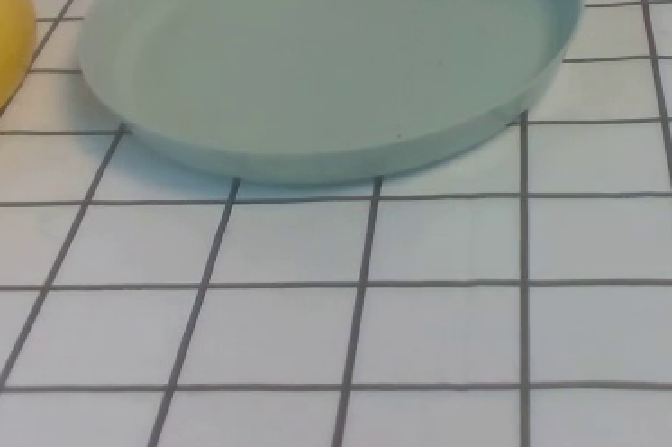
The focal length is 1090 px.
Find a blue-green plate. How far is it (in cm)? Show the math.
Pixel: (314, 40)
Edge pixels: (81, 62), (579, 17)
Size in pixels = √((579 - 81)² + (62 - 17)²) = 500 px
Real size ≈ 18.1 cm
Depth = focal length × real size / size in pixels = 1090 × 18.1 / 500 = 39.5 cm
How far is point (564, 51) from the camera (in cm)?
38.2
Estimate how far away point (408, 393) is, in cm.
29.0
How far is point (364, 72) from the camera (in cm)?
40.4
